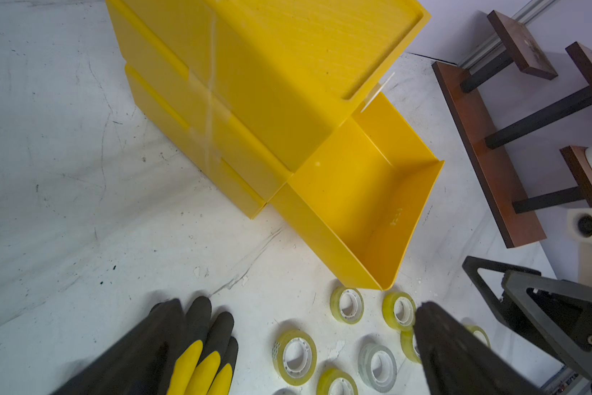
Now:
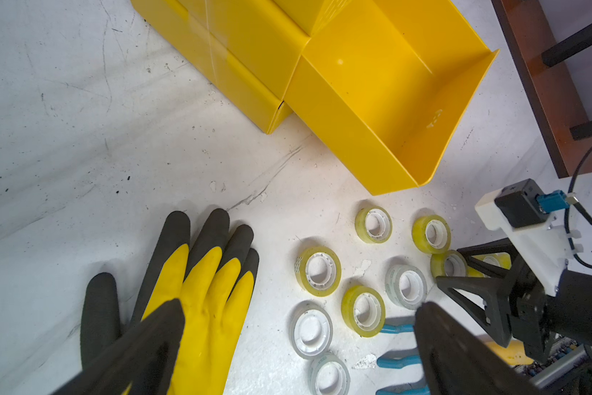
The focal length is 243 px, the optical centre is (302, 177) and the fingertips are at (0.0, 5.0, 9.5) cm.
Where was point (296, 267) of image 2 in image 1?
[274, 353]
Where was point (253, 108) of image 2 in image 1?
[240, 198]
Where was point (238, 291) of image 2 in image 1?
[216, 386]
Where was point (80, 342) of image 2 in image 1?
out of view
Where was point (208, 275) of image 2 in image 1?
[187, 372]
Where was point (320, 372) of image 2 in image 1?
out of view
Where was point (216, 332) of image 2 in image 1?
out of view
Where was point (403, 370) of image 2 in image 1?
out of view
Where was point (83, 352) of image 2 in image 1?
out of view
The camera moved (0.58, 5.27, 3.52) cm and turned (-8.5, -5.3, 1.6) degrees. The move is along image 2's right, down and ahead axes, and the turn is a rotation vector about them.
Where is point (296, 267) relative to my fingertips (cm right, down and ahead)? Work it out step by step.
In image 1: (274, 353)
Lens distortion: small, but non-square pixels can throw off triangulation
Depth by eye ~ 26.5 cm
Right of the camera ~ -0.6 cm
Down from the camera ~ 9.2 cm
Offset = (right, down, depth) - fingertips = (-0.6, 9.2, 26.5) - (0.0, 5.0, 9.5) = (-0.6, 4.2, 17.0) cm
If I closed now, would that point be between the fingertips? no
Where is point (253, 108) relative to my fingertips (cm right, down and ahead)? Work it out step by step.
In image 1: (240, 198)
Lens distortion: small, but non-square pixels can throw off triangulation
Depth by eye ~ 25.9 cm
Right of the camera ~ -5.2 cm
Down from the camera ~ -6.9 cm
Offset = (right, down, depth) - fingertips = (-5.2, -6.9, 25.9) - (0.0, 5.0, 9.5) = (-5.2, -11.9, 16.4) cm
If I closed now, would that point be between the fingertips? no
